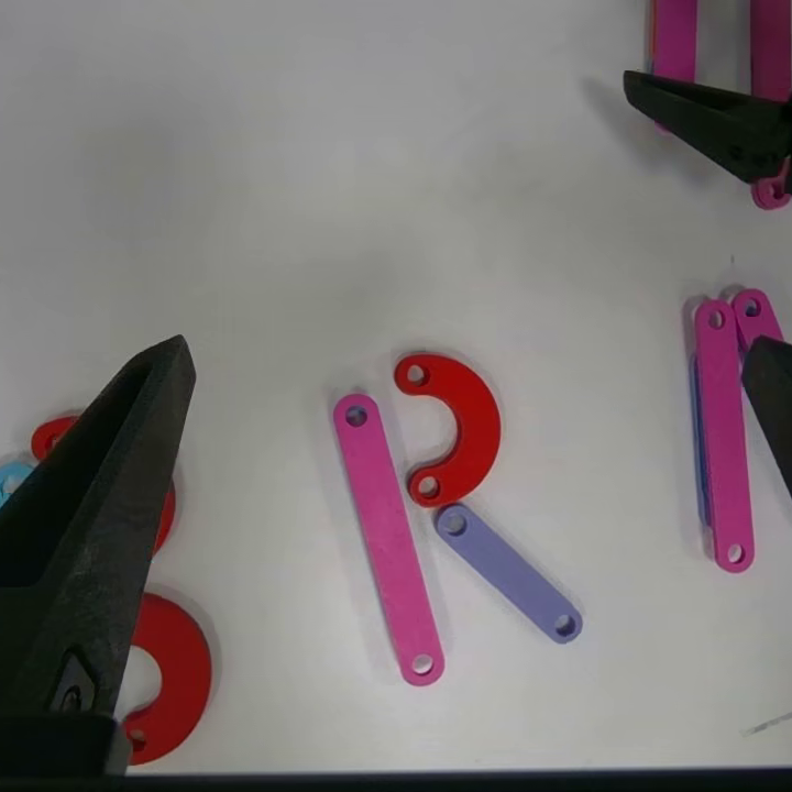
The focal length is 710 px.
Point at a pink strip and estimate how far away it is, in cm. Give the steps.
Location: (364, 449)
Opposite edges: (351, 395), (427, 684)
Span in the image = sqrt((427 - 351)^2 + (684 - 395)^2) = 299 px
Actual span: about 13.2 cm
Depth = focal length * actual span / span in the image = 710 * 13.2 / 299 = 31.3 cm
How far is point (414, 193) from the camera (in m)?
0.322
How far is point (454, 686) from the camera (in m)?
0.324
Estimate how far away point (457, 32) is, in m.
0.327
